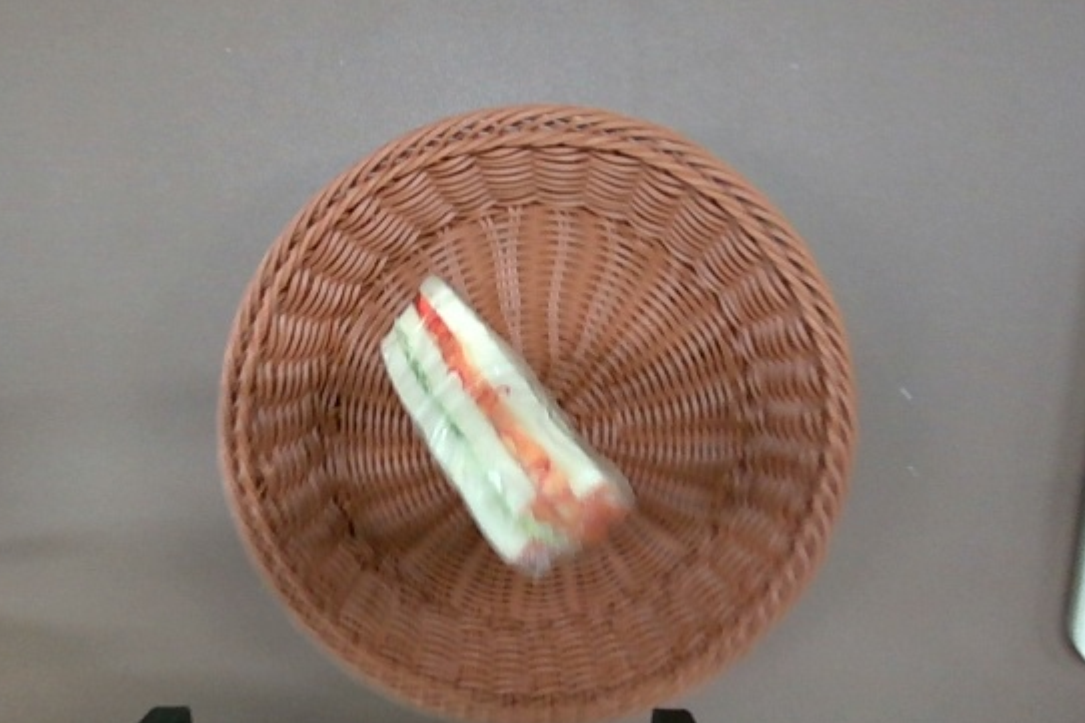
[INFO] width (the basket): 29.0 cm
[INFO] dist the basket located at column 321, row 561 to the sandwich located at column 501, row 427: 14.3 cm
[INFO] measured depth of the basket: 39.9 cm
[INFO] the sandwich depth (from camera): 30.8 cm
